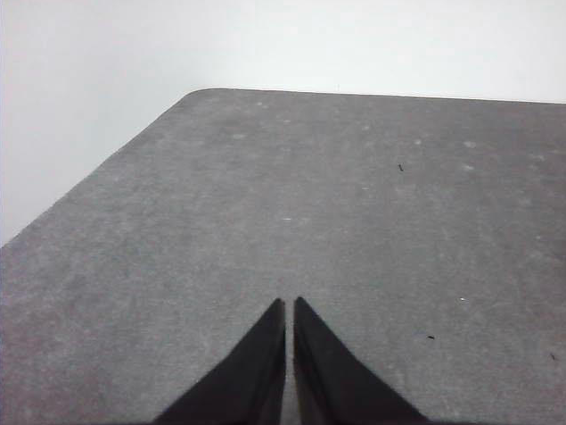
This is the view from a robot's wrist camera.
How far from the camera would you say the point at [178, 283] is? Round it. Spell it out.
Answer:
Twelve inches
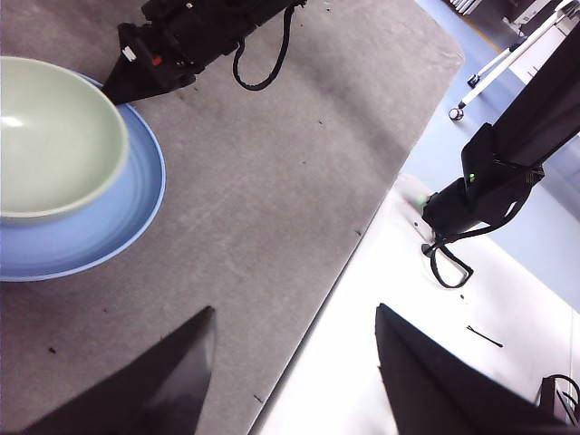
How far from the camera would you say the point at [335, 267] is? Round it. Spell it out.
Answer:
Eighteen inches
